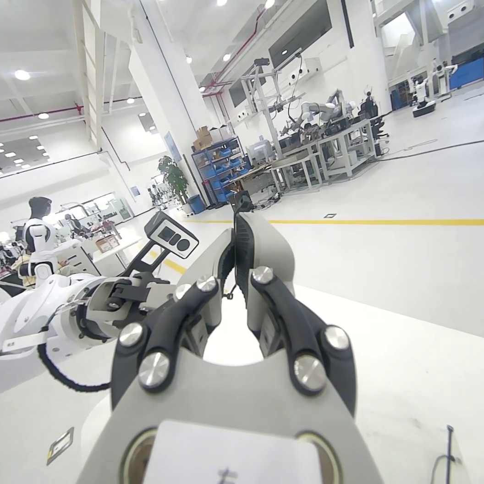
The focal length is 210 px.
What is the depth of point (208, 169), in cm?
531.3
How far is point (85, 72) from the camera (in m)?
5.62
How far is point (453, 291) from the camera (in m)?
1.15
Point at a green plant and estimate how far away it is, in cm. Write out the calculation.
Pixel: (174, 177)
Endpoints: (159, 159), (187, 195)
Size in the image = √((187 - 159)² + (195 - 159)²) = 46 px
True size ≈ 122.7 cm
Depth = focal length · true size / size in the image = 210 · 122.7 / 46 = 560.2 cm
